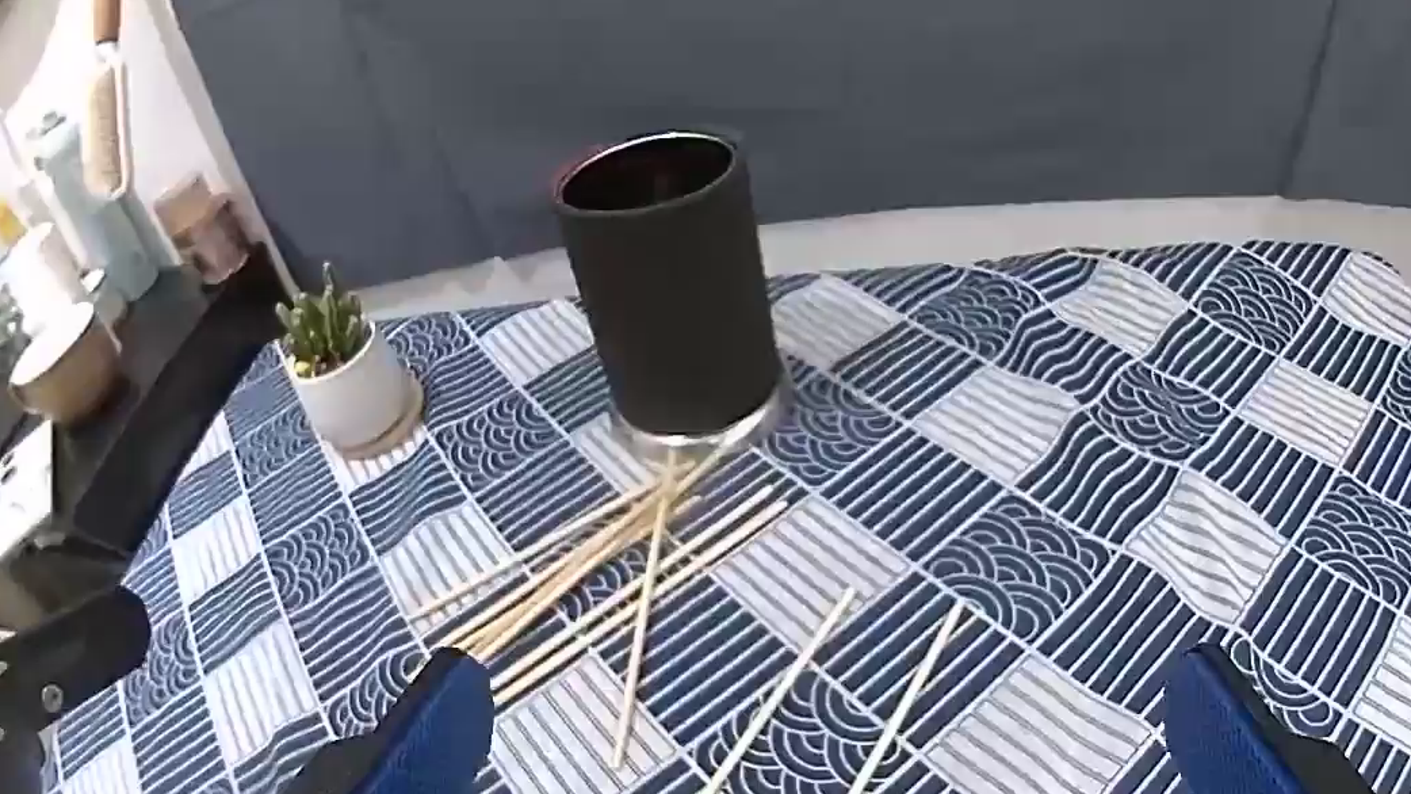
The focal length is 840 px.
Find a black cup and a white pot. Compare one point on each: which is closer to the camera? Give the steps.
Black cup: pixel (657, 214), depth ~ 38.7 cm
White pot: pixel (363, 397), depth ~ 49.6 cm
Compare the depths: 38.7 < 49.6
Answer: black cup
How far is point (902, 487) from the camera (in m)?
0.454
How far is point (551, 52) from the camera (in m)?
0.551
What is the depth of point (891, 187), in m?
0.630
